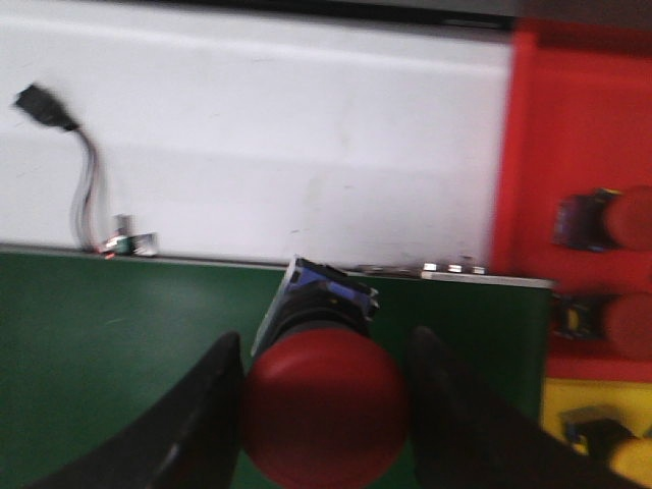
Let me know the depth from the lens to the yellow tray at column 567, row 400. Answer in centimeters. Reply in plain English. Roughly 34.7 centimetres from the viewpoint.
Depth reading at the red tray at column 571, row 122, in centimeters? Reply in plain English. 35.8 centimetres from the camera.
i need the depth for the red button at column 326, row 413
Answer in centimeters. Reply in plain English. About 9.3 centimetres.
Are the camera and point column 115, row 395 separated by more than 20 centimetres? Yes.
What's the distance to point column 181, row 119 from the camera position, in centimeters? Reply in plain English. Its depth is about 35.7 centimetres.
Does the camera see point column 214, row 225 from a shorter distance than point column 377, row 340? No.
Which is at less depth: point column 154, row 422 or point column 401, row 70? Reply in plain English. Point column 154, row 422 is closer.
